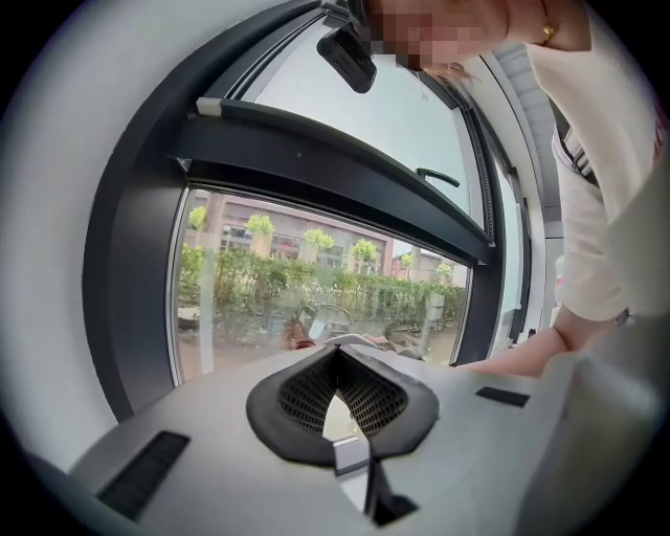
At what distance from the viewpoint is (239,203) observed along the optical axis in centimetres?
22.9

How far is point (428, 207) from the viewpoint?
0.270 meters

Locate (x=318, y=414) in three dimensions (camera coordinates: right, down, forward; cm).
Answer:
(-0.9, 9.2, 8.0)

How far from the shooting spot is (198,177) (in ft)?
0.553

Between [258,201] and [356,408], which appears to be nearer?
[356,408]

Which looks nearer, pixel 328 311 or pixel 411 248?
pixel 328 311

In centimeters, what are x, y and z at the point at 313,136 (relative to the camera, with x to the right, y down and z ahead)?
(-2.6, -17.5, 17.0)

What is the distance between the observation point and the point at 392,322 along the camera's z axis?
0.385 m

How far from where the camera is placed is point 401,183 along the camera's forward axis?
0.236m

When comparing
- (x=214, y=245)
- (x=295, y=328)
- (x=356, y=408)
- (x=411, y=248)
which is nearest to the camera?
(x=356, y=408)

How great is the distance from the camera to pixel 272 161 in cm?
16.0

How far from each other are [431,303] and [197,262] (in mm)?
593

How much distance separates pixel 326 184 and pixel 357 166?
60 mm

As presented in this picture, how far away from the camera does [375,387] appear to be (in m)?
0.068

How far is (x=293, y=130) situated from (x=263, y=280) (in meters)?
0.233

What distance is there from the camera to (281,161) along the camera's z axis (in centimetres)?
16.4

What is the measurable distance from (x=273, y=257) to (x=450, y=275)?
558 mm
